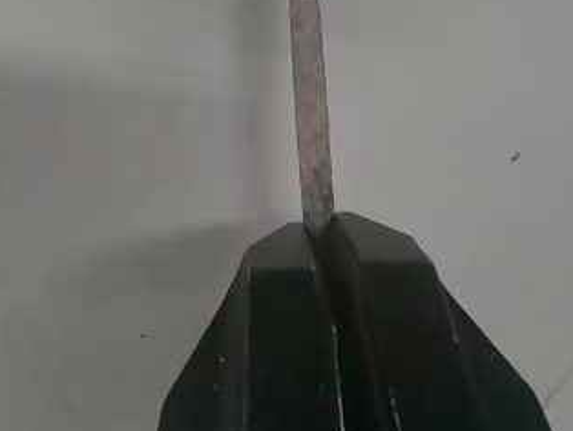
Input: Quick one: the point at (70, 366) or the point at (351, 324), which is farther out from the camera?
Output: the point at (70, 366)
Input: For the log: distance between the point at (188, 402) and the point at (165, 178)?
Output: 5.0 cm
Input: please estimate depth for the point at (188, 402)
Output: 6.7 cm
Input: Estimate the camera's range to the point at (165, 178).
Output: 11.1 cm
